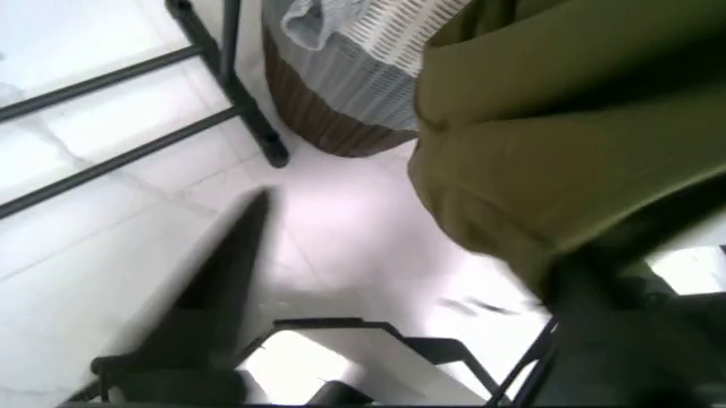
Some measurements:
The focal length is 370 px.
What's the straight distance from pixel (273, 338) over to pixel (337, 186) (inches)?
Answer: 16.0 inches.
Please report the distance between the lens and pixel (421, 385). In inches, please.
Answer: 19.3 inches.
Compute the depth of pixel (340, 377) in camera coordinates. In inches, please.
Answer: 17.9 inches.
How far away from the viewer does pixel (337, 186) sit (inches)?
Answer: 31.1 inches.
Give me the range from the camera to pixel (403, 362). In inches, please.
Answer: 19.5 inches.
